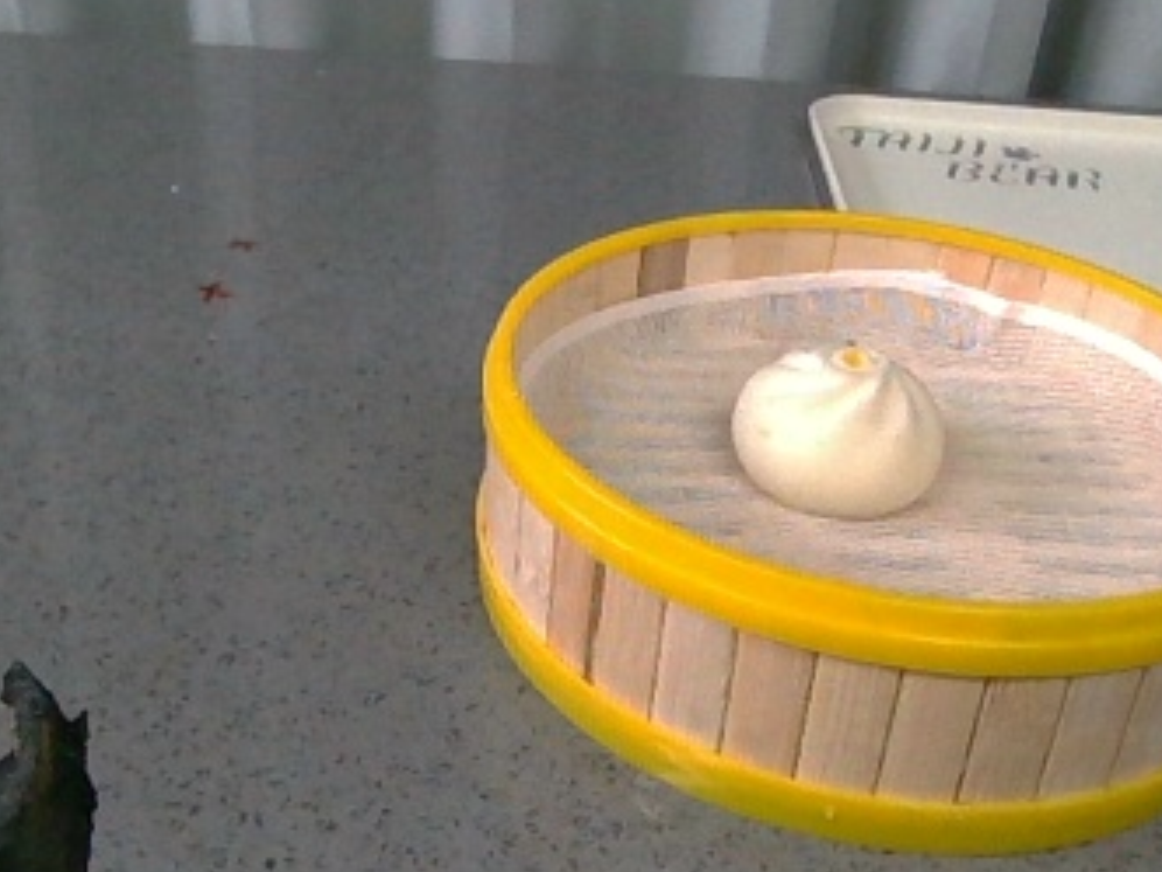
<question>Shooting from very close at one fixed distance, which of the steamer basket at pixel (834,709) or the cream-white bun would need more photos stitched together to cover all of it?</question>
<answer>the steamer basket</answer>
<question>In the picture, is moving to the cream-white bun from the centre a move away from or towards the left edge?</question>
<answer>away from</answer>
<question>If a report wrongly lists one of the steamer basket at pixel (834,709) or the cream-white bun as the larger, which one does it list?</question>
<answer>the cream-white bun</answer>
